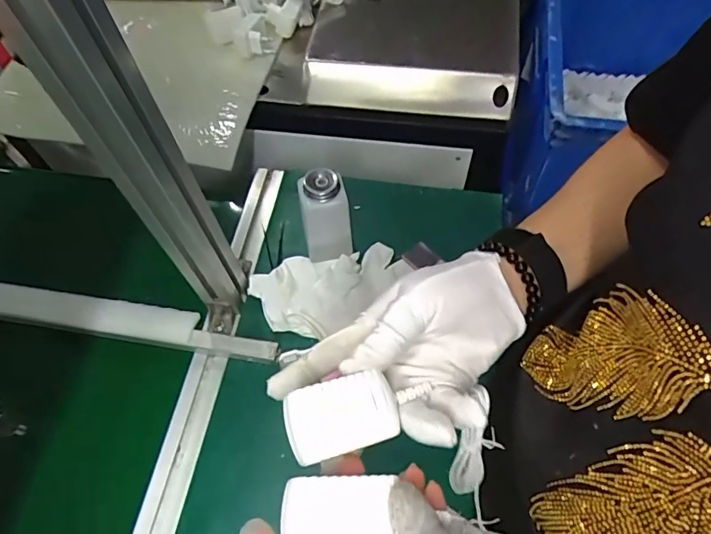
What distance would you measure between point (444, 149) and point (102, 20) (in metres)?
0.53

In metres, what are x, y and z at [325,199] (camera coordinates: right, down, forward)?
(-0.032, -0.072, 0.511)

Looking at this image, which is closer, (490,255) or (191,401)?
(490,255)

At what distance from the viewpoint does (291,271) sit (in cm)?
58.5

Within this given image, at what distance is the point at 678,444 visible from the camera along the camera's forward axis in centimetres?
19.9

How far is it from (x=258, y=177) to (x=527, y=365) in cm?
47.2

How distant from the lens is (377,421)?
0.860ft

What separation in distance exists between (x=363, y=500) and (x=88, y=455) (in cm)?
49.4

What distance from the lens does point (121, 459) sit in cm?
58.8

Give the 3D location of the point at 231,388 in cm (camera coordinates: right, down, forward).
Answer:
(-13.4, 13.2, 52.3)

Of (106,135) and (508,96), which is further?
(508,96)

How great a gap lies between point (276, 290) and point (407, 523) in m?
0.38

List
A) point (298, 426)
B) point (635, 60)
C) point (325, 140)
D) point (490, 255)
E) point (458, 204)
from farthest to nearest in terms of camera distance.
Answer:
point (635, 60) → point (325, 140) → point (458, 204) → point (490, 255) → point (298, 426)

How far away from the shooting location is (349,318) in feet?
1.84

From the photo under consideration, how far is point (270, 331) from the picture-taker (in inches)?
21.90

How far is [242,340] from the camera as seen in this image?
53.5 cm

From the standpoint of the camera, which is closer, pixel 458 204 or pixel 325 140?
pixel 458 204

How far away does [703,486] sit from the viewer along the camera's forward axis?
18.4 centimetres

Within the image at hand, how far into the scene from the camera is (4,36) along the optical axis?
253 millimetres

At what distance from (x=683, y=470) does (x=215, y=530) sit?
407 millimetres

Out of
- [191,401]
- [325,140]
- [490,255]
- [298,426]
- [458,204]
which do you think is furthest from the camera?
[325,140]

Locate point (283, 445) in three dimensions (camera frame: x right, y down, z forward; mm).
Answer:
(-74, 186, 501)

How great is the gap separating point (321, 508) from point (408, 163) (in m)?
0.60
